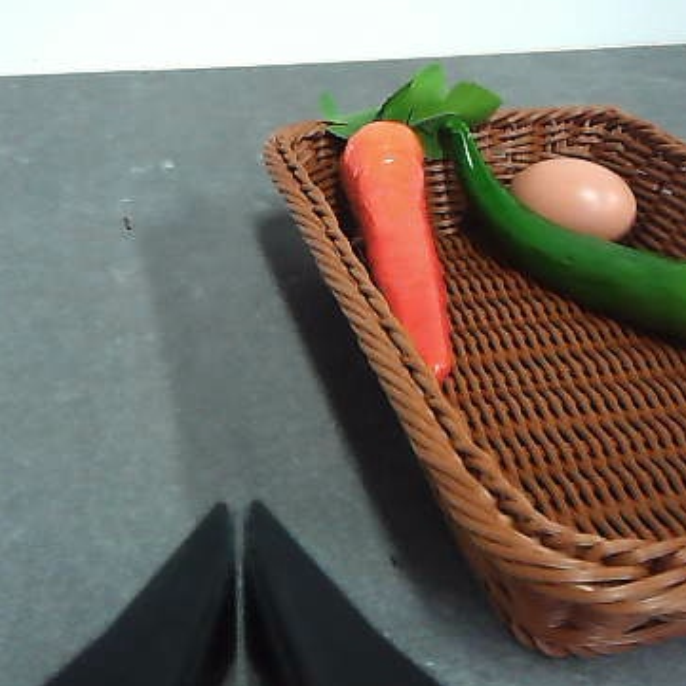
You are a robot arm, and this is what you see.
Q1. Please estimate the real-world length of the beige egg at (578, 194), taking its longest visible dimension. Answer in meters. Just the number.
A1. 0.056

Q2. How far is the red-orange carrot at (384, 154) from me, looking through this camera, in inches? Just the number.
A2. 15.3

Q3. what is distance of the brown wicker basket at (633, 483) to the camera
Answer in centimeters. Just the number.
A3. 29.1

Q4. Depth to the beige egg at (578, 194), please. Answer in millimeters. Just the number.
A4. 405

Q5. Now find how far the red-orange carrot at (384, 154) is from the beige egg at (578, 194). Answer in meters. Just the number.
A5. 0.096

